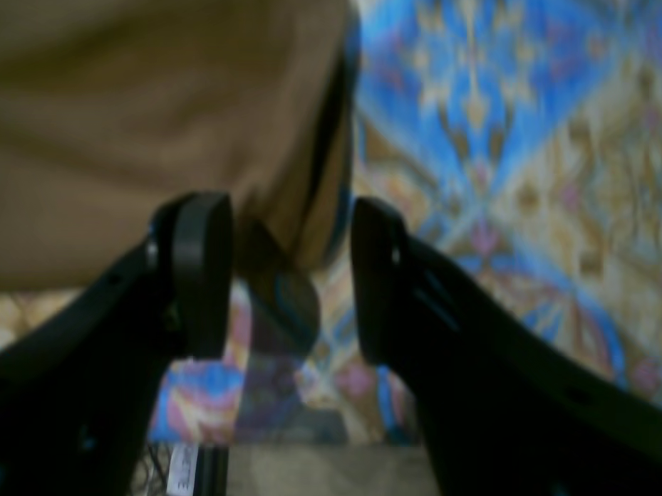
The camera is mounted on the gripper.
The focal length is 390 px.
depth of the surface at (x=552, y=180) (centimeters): 16.4
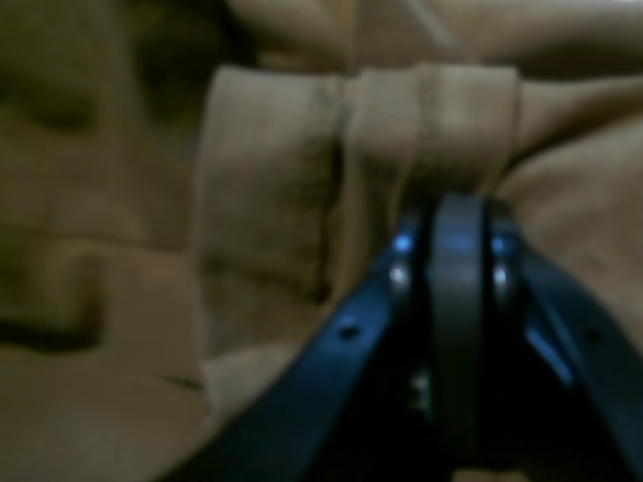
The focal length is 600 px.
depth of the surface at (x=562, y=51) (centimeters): 12.4
